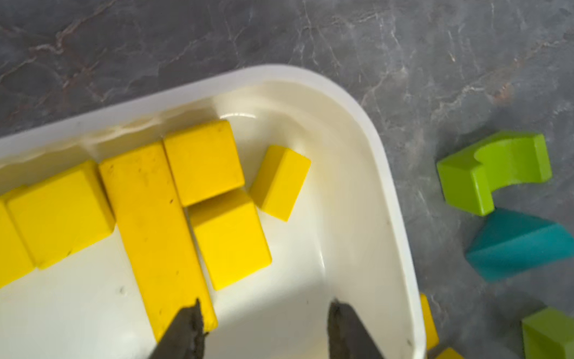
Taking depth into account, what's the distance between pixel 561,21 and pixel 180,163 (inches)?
The distance is about 11.2 in.
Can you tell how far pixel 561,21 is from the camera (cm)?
Depth: 26.6 cm.
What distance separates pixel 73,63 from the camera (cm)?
Pixel 73,63 sits about 16.3 cm away.
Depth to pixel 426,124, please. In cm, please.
Pixel 426,124 sits about 23.9 cm away.
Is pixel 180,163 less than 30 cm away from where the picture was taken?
yes
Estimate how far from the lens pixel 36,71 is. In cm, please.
That's 15.8 cm.
